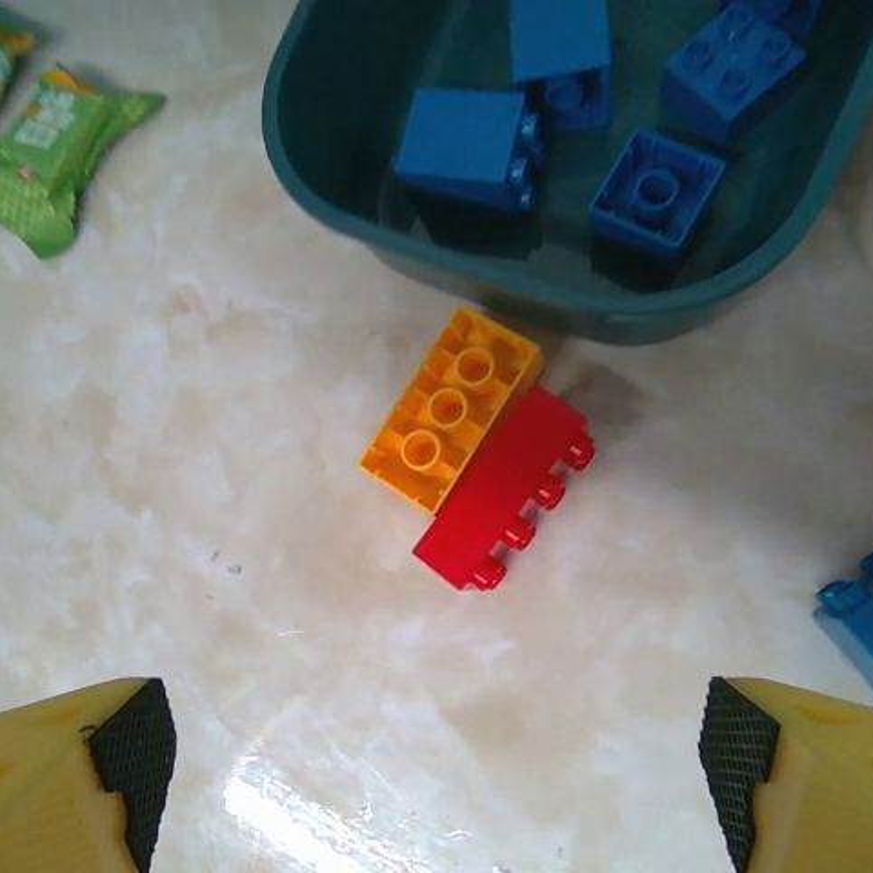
Suppose the green snack packet at pixel (24, 177) is to be moved into the orange lego at pixel (481, 364)'s column of the photo. Is the needed shift toward the right? Answer: yes
Sliding the orange lego at pixel (481, 364) straight sideways in the image until it meets the green snack packet at pixel (24, 177), which direction would it travel: right or left? Answer: left
Plotting raw top-origin pixel (x, y) centers on a standard y-up chart, which point sits nearer the chart's top, the orange lego at pixel (481, 364) or the red lego at pixel (481, 522)? Answer: the red lego
